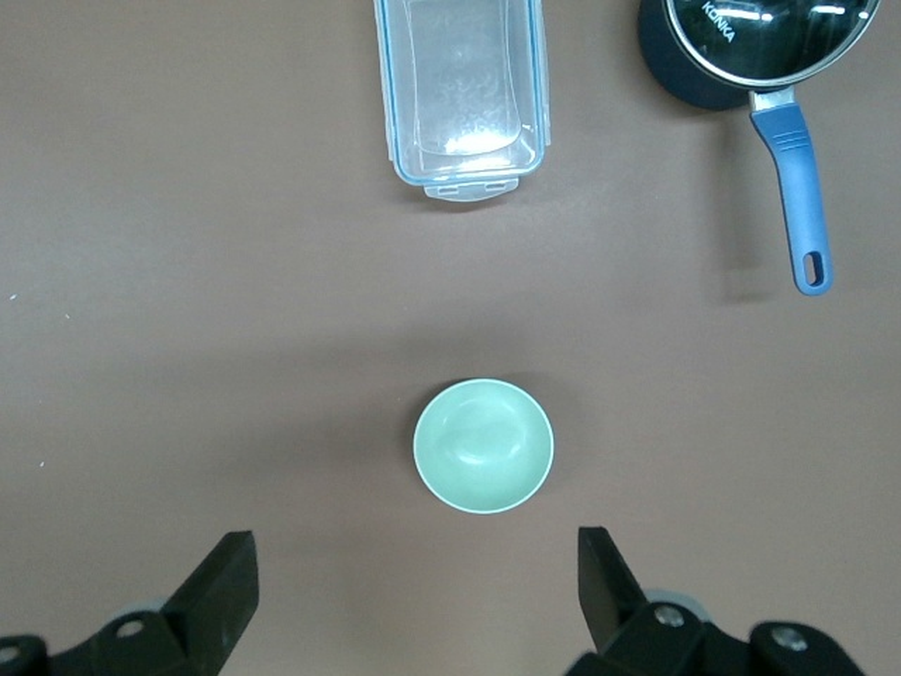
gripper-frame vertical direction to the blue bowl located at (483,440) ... down
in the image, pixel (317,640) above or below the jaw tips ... below
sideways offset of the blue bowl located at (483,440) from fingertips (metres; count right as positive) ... 0.045
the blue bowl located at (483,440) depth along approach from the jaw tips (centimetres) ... 39.5
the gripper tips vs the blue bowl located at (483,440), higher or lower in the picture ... lower
